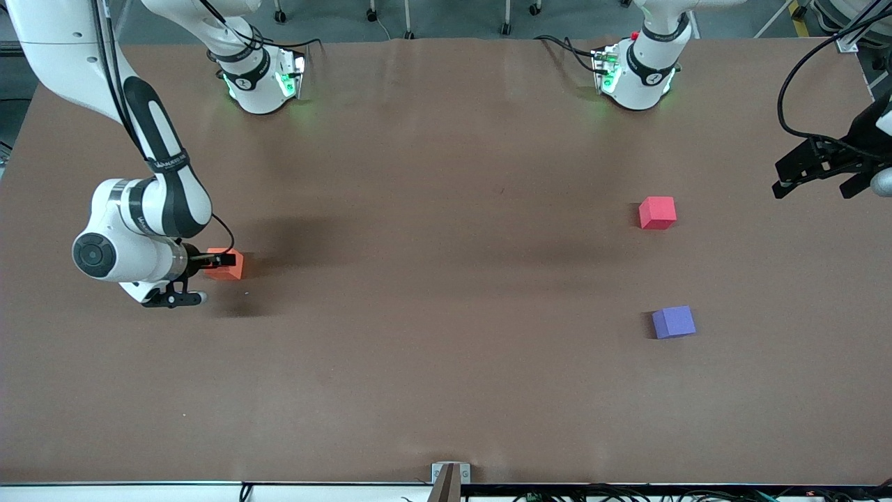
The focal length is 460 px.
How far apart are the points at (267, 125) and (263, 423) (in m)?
0.79
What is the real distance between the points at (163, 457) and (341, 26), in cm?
220.2
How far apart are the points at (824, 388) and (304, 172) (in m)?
1.33
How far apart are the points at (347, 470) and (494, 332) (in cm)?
43.2
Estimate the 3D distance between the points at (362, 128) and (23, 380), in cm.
99.2
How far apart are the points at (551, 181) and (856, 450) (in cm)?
86.9
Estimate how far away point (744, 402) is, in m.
1.00
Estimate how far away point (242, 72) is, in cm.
115.0
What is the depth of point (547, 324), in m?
1.07
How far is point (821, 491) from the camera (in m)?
0.94
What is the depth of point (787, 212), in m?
1.16
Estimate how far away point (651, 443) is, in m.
0.98
